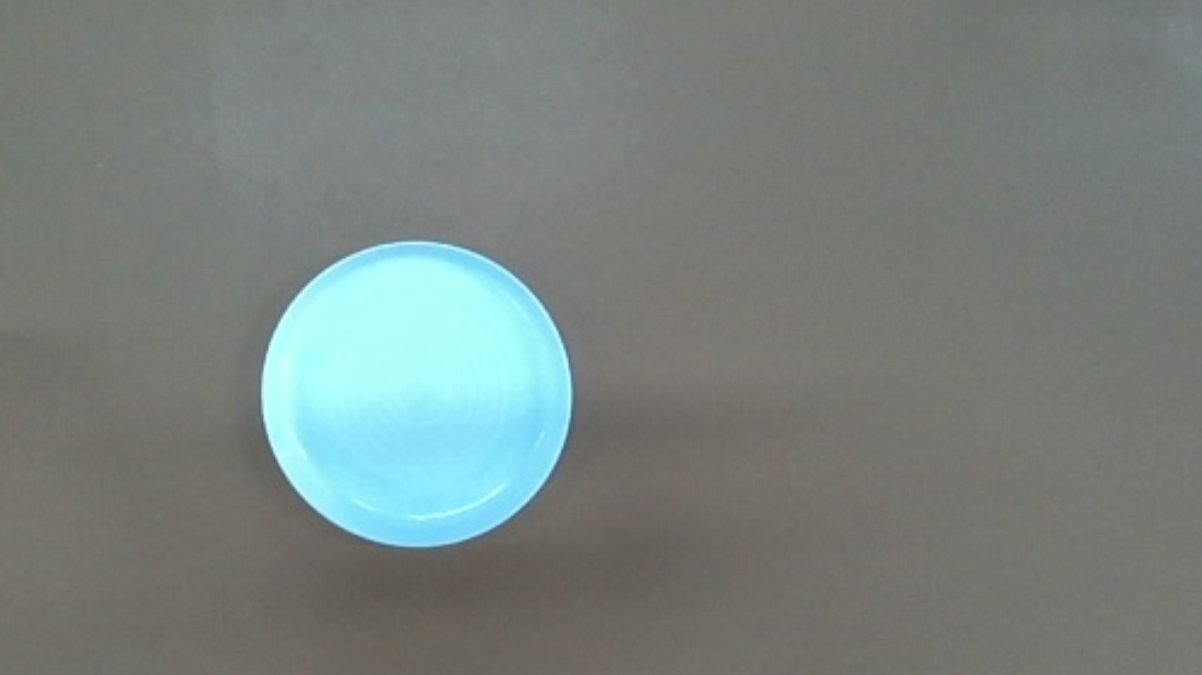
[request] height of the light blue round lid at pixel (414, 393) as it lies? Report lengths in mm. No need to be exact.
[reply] 15 millimetres.
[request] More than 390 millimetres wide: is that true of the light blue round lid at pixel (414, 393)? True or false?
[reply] False.
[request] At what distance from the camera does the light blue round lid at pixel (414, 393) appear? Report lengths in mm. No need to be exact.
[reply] 570 millimetres.
